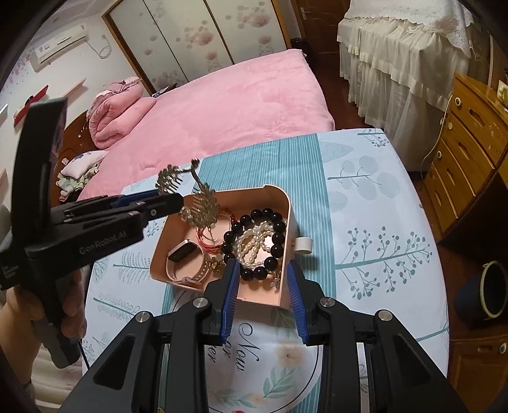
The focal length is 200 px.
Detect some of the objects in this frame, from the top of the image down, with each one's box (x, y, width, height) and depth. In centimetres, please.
pink bed: [80, 49, 254, 150]; 71.1 cm
folded pink blanket: [92, 97, 64, 52]; 122.2 cm
black bead bracelet: [221, 208, 65, 73]; 25.1 cm
red string bracelet: [197, 210, 40, 44]; 24.6 cm
white pearl bracelet: [233, 220, 41, 49]; 24.5 cm
pink smartwatch: [166, 239, 46, 49]; 25.3 cm

